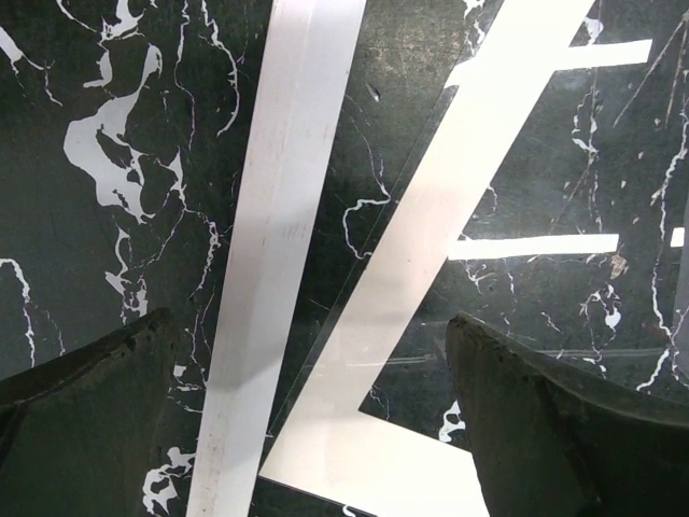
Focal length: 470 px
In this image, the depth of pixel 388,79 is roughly 151 mm.
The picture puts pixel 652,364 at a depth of 192 mm.
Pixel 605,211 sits 169 mm from the camera.
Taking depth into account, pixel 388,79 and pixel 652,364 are 154 mm apart.
